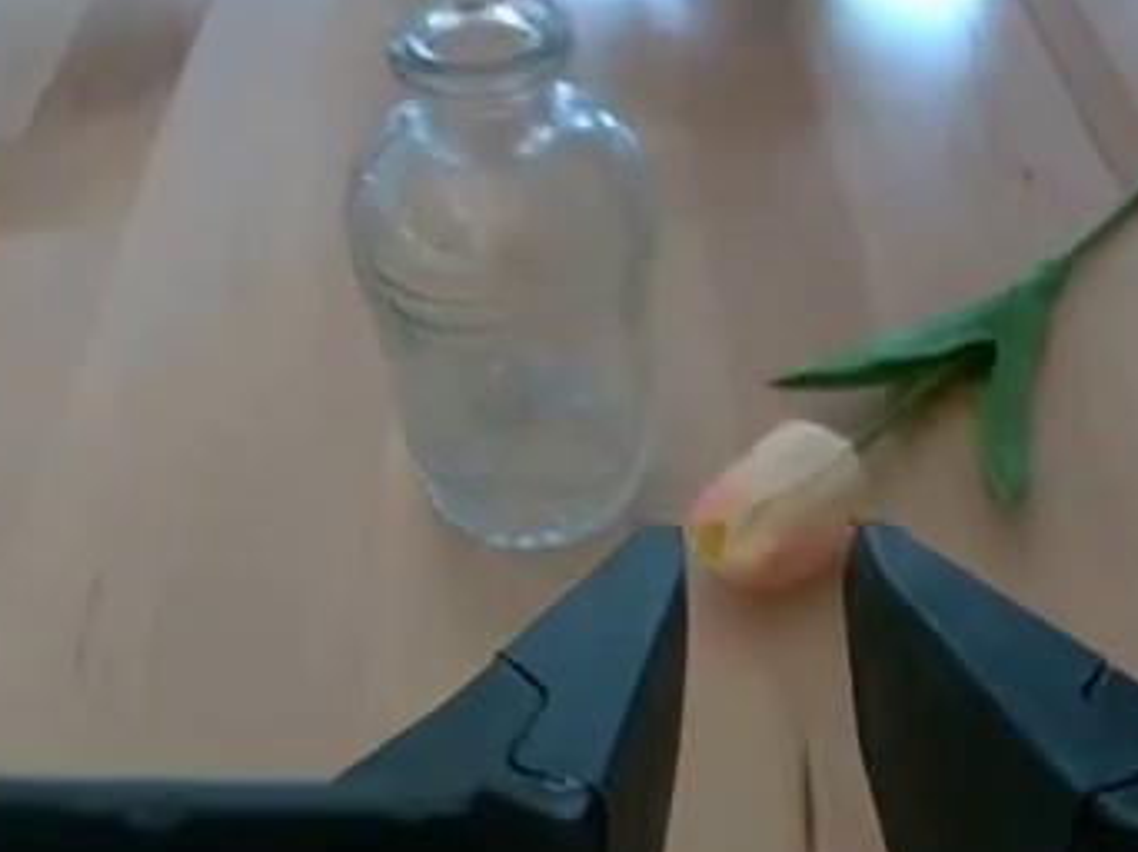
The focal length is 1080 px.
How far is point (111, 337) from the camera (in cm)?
33.3
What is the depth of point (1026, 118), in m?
0.41
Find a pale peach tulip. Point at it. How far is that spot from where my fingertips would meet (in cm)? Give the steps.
Where the fingertips would meet: pixel (754, 581), depth ≈ 11.0 cm
Pale peach tulip: pixel (770, 500), depth ≈ 25.6 cm
Forward = object depth − fingertip depth = 25.6 − 11.0 = 14.6 cm
Right of the fingertips ≈ 1.8 cm
Down from the fingertips ≈ 0.7 cm
Distance = √(forward² + right² + down²) = √(14.6² + 1.8² + 0.7²) = 14.7 cm
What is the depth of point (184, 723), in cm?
25.5
